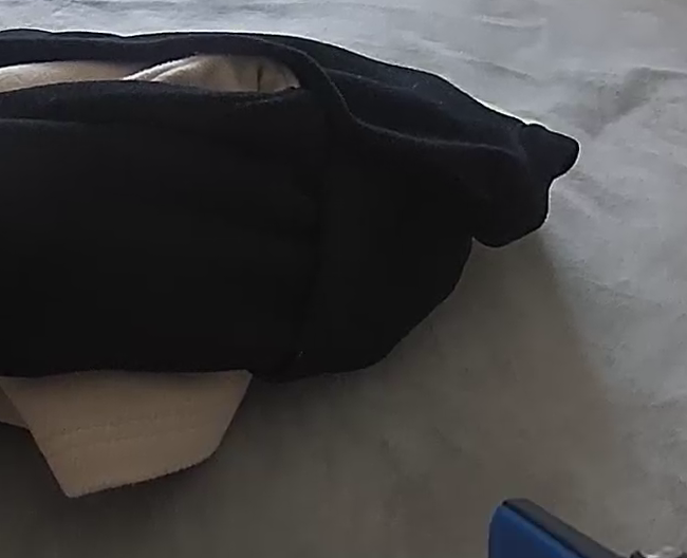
* **closer to viewer the spot at pixel (519,360) vs the spot at pixel (97,450):** The spot at pixel (97,450)
* **the spot at pixel (332,125) distance to camera:** 9.3 in
* **the spot at pixel (348,375) depth value:** 10.2 in
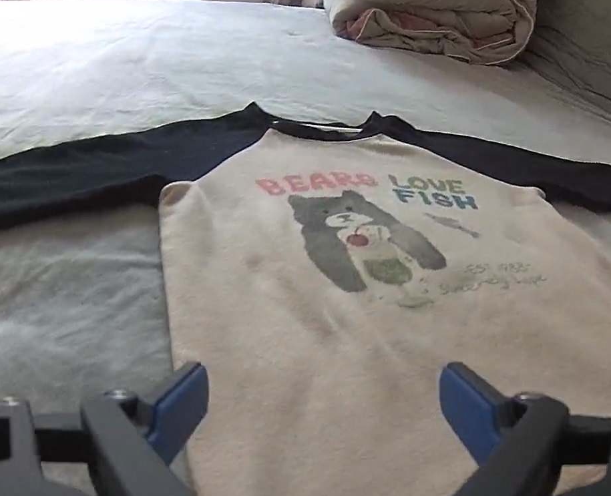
* **closer to viewer the spot at pixel (77,68) vs the spot at pixel (361,430):** The spot at pixel (361,430)
* **the spot at pixel (585,250) distance to camera:** 12.8 in
* **the spot at pixel (422,282) depth value:** 10.8 in
